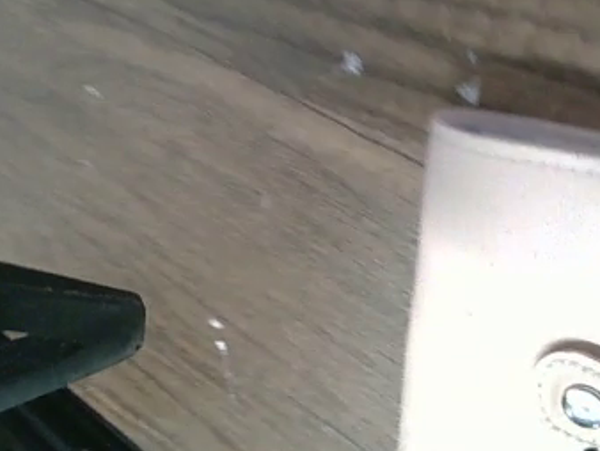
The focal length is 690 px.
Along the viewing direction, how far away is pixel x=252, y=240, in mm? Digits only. 220
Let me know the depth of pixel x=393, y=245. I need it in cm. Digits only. 18.6
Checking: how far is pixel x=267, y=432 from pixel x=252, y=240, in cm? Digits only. 7.4
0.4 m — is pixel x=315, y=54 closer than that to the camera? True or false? true
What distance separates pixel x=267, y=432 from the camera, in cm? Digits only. 24.6
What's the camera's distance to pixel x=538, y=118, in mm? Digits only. 151
